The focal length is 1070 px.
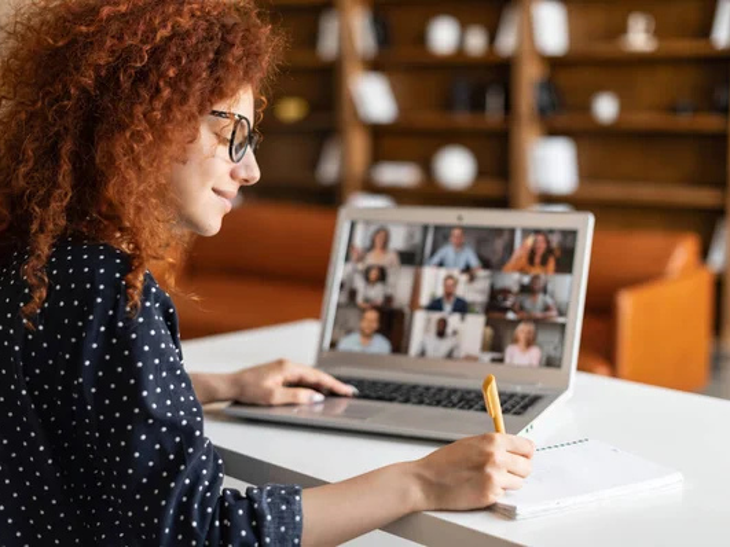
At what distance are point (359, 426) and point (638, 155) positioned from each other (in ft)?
14.9

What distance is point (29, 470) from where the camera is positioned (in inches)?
42.3

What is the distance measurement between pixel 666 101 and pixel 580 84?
467mm

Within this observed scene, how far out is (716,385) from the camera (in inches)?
179

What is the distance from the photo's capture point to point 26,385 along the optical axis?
1.05 m

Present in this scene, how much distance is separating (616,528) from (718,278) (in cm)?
455

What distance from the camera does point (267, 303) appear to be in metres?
4.53

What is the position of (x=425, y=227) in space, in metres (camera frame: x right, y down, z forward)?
(0.10, -0.08, 1.77)

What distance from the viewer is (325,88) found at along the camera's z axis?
655 cm

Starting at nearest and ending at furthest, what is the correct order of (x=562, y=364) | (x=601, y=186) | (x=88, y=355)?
(x=88, y=355)
(x=562, y=364)
(x=601, y=186)

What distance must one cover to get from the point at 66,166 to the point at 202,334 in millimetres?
3299

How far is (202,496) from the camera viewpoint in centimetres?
102

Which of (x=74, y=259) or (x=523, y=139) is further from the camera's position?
(x=523, y=139)

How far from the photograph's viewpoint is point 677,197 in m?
5.37

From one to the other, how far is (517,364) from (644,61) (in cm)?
424

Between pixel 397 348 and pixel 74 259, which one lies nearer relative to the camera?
pixel 74 259

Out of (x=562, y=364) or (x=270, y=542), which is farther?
(x=562, y=364)

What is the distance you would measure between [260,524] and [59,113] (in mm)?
473

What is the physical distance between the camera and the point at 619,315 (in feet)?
11.2

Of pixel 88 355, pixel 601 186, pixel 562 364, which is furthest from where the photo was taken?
pixel 601 186

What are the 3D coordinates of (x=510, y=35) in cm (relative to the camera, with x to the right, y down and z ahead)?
(78, -127, 570)

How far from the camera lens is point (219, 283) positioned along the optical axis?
5.03m

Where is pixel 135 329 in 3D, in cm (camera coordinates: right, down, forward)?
(-22, 5, 102)
